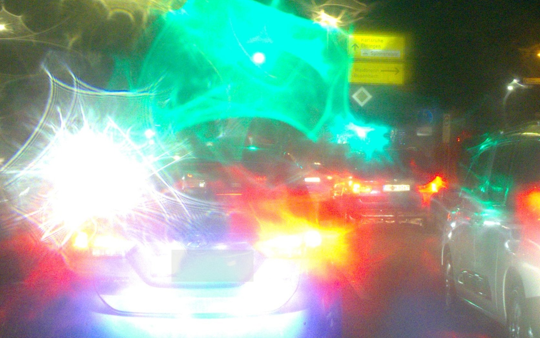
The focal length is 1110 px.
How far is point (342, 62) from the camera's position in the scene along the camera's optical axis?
43.4 m

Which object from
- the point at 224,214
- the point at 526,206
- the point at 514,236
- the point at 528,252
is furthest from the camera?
the point at 514,236

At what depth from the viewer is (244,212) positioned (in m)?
6.18

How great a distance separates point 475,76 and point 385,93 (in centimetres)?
356

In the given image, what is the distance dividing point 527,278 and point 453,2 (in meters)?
37.1

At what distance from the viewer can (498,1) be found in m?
42.5

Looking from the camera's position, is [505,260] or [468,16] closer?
[505,260]

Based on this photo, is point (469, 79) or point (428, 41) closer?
point (469, 79)

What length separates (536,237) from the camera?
6.91 metres

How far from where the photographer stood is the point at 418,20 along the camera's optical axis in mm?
43177

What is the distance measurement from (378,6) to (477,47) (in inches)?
164

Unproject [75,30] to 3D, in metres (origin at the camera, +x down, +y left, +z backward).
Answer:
(-2.15, 3.04, -17.32)

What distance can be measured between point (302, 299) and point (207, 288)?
0.53 m

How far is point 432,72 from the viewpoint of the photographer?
129 feet

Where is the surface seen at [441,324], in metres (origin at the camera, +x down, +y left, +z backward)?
(1.47, -1.63, -10.51)

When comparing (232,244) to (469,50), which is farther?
(469,50)

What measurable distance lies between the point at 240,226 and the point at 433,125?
111ft

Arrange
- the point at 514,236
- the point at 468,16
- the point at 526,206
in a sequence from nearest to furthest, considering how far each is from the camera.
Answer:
1. the point at 526,206
2. the point at 514,236
3. the point at 468,16

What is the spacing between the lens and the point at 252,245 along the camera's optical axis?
20.1 feet

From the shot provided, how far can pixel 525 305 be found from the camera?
7.07m

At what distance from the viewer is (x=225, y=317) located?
20.0ft

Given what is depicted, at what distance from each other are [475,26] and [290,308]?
38.1m

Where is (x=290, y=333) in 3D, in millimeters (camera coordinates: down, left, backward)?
(903, -115, -6130)
